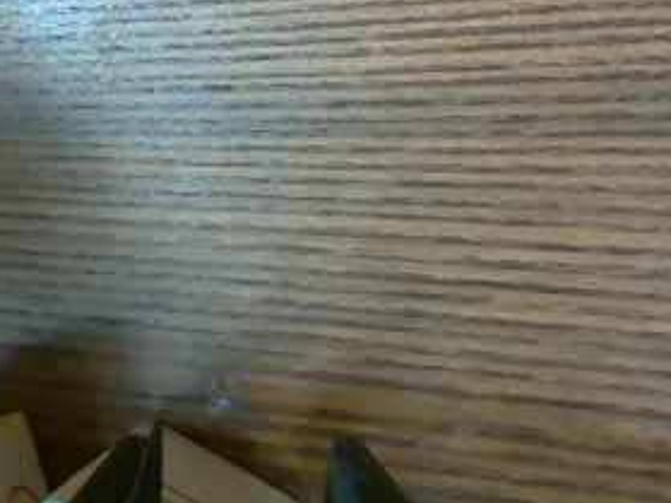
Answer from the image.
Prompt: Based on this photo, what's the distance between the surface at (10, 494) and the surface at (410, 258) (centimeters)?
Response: They're about 7.4cm apart.

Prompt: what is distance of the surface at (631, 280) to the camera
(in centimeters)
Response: Around 11.1cm.

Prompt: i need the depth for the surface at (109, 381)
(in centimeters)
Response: About 13.0cm from the camera.

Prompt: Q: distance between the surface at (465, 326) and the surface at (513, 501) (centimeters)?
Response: Somewhere around 2.6cm.

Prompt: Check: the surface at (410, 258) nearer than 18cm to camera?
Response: yes

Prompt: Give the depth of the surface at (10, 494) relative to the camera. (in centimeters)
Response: Depth: 12.4cm.

